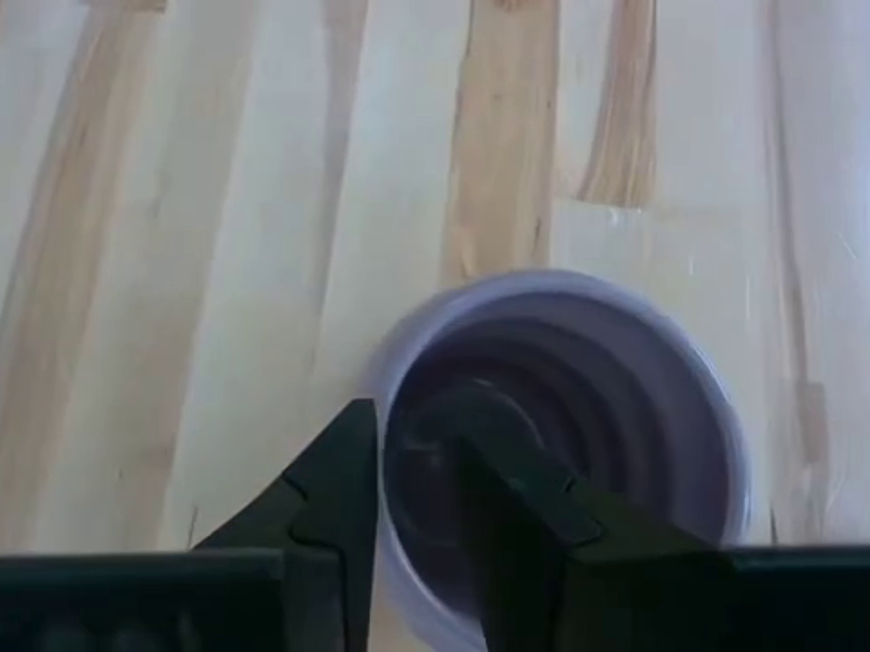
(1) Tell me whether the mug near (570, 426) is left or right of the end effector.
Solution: Right.
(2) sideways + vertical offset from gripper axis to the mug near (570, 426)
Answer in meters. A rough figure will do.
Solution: Right 0.05 m / down 0.03 m.
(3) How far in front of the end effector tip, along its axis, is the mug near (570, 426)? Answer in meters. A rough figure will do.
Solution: Approx. 0.05 m.
